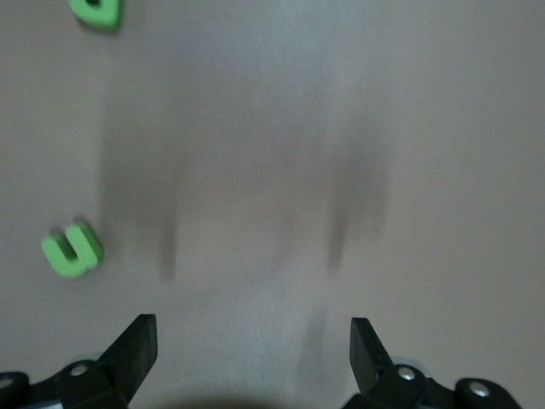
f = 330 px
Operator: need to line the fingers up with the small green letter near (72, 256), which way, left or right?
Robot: Going by the photo, left.
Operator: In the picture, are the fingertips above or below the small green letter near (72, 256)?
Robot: In the picture, the fingertips are below the small green letter near (72, 256).
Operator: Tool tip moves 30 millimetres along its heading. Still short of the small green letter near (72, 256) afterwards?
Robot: No.
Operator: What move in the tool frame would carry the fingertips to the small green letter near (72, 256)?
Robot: It's 99 millimetres to the left, 35 millimetres up and 15 millimetres forward in the gripper's frame.
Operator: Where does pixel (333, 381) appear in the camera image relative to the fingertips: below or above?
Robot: Pixel (333, 381) appears below the fingertips in the camera image.
